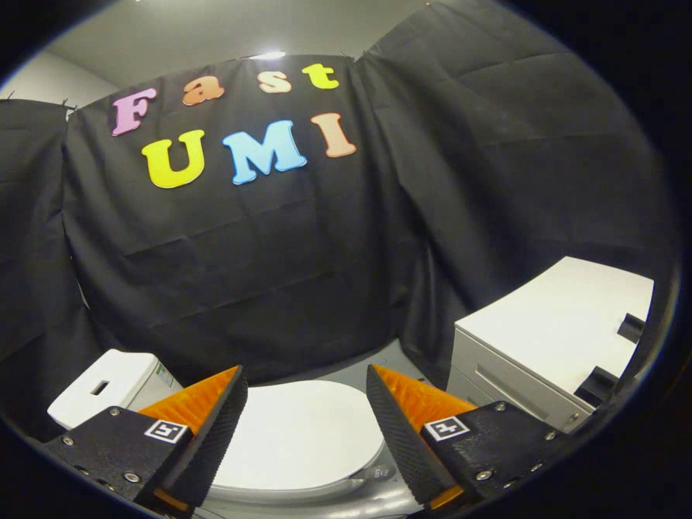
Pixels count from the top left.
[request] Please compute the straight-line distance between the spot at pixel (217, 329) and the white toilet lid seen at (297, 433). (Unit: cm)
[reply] 85.0
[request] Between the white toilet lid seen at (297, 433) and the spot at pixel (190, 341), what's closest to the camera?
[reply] white toilet lid seen at (297, 433)
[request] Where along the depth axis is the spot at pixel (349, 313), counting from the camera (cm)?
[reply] 125.5
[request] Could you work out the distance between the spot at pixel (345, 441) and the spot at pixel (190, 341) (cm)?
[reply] 99.7
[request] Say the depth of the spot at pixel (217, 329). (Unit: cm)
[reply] 103.8
